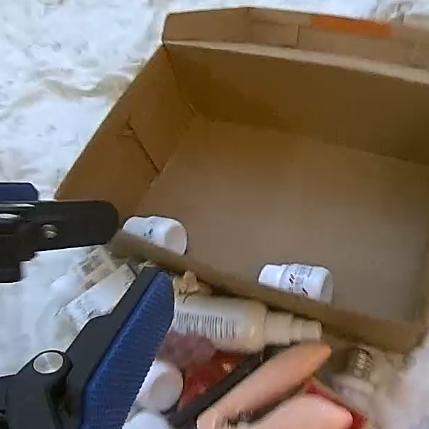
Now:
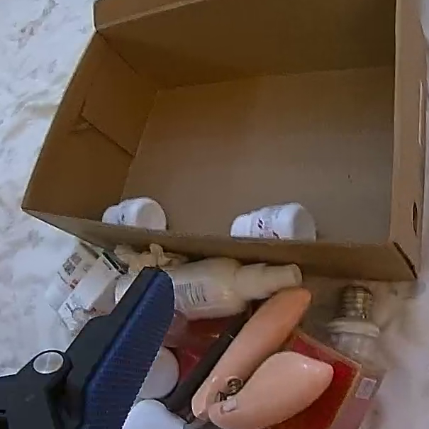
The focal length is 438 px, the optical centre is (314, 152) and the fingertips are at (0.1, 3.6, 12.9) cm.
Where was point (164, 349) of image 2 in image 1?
[172, 365]
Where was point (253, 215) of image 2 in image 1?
[284, 268]
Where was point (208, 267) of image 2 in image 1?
[242, 307]
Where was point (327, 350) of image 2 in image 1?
[341, 400]
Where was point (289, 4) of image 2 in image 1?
[361, 90]
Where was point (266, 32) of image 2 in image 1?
[329, 105]
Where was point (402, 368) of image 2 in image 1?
[386, 424]
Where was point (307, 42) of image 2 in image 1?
[361, 125]
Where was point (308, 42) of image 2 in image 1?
[362, 125]
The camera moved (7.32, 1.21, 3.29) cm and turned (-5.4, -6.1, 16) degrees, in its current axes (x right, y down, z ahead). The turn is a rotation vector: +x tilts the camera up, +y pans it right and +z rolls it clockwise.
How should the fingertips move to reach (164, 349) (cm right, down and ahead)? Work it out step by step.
Same point in image 1: (172, 365)
Lens distortion: too large to triangulate
Depth ≈ 25.3 cm
Right of the camera ≈ -9.8 cm
Down from the camera ≈ 12.8 cm
From the fingertips = (right, down, depth) - fingertips = (-9.8, 12.8, 25.3) - (0.1, 3.6, 12.9) = (-9.9, 9.2, 12.4) cm
If I closed now, would that point be between the fingertips? no
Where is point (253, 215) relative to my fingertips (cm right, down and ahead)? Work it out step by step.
Same point in image 1: (284, 268)
Lens distortion: small
Without the rotation = (284, 268) rotated by (5.4, 6.1, -16) degrees = (357, 223)
Shift in x = 357 - 253 = 104 px
Pixels from centre = 357 - 314 = 43 px
Depth = (focal length × move right - pixels from centre × move ahead) / shift = (438 × 7.32 - 43 × 3.29) / 104 = (3206.16 - 141.47) / 104 = 3064.69 / 104 = 29.5 cm
Right of the camera = (x - centre x) × depth / focal length = (253 - 314) × 29.5 / 438 = -4.1 cm
Down from the camera = (y - centre y) × depth / focal length = (215 - 152) × 29.5 / 438 = 4.2 cm
From the fingertips = (right, down, depth) - fingertips = (-4.1, 4.2, 29.5) - (0.1, 3.6, 12.9) = (-4.2, 0.6, 16.6) cm
If I closed now, would that point be between the fingertips? no
